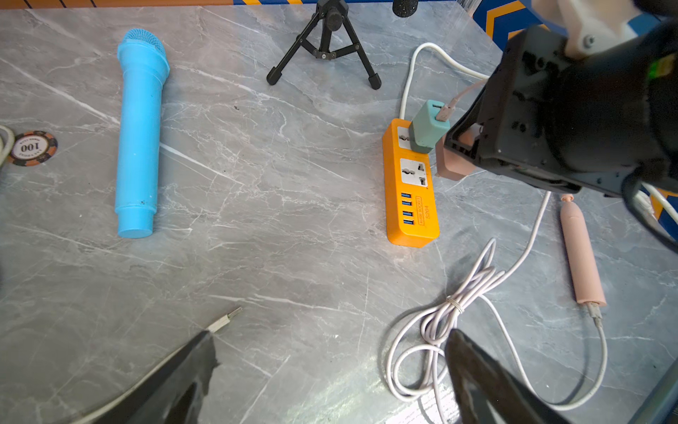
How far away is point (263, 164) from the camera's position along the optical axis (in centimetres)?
29.0

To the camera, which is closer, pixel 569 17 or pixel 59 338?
pixel 569 17

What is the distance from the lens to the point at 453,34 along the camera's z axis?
51.5cm

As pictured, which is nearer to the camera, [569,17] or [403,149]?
[569,17]

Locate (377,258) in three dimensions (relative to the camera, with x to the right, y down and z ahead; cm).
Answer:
(5.2, 5.4, 27.1)

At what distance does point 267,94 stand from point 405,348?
1.118 ft

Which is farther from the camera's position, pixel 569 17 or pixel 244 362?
pixel 244 362

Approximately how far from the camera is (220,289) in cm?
22.6

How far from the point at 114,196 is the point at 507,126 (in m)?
0.334

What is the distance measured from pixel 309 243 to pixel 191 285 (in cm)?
11.7

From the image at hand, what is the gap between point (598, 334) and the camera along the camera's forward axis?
28.9cm

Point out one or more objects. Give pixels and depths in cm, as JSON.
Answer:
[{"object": "pink toothbrush", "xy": [581, 253], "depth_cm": 31.0}]

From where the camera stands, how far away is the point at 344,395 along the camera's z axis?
0.212 metres

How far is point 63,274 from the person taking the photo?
0.674 ft

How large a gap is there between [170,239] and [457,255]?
321mm

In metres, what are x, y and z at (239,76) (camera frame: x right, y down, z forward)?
(-0.131, -0.176, 0.339)

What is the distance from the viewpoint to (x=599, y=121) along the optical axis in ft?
0.347

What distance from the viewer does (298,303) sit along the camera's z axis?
0.235 m
